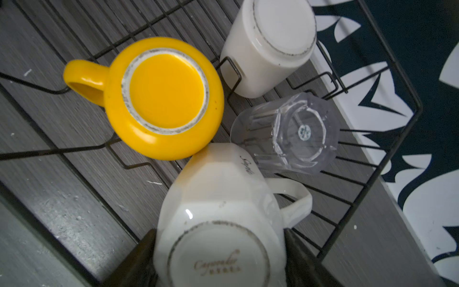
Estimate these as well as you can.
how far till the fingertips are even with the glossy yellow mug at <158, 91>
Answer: 3.4 cm
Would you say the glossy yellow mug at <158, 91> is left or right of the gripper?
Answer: left
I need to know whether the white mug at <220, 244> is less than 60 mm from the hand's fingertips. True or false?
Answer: true
